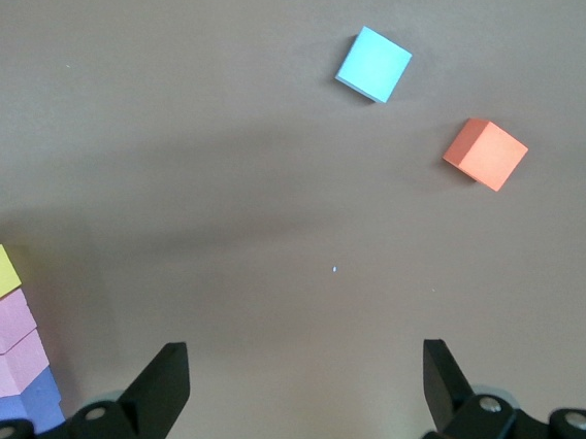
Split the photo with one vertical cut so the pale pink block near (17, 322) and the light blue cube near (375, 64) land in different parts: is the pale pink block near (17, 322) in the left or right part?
left
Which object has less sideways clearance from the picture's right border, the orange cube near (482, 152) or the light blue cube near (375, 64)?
the orange cube
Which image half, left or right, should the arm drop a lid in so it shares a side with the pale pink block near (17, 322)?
left
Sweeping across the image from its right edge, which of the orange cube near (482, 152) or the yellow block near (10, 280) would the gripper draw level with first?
the orange cube
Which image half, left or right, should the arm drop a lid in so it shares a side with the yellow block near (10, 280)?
left
